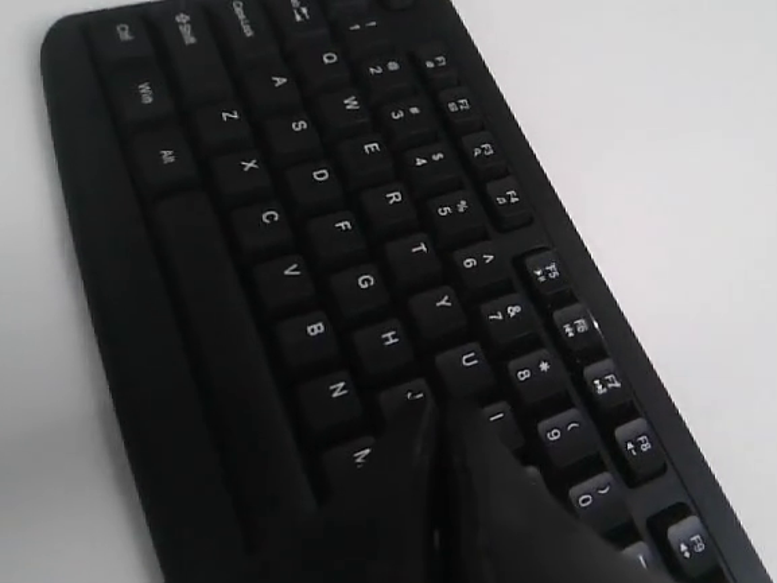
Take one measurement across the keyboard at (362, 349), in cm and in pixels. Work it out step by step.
Physical size: about 14.7 cm
Endpoints: (118, 414), (606, 285)
Apparent size = sqrt((606 - 118)^2 + (414 - 285)^2) = 505 px
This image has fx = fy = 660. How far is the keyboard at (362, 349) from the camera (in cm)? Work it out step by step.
Depth = focal length * physical size / apparent size = 660 * 14.7 / 505 = 19.2 cm
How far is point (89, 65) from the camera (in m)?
0.21
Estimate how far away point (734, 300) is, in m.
0.25
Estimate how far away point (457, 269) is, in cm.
20.2
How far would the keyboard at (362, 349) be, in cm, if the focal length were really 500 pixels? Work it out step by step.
Depth = focal length * physical size / apparent size = 500 * 14.7 / 505 = 14.6 cm
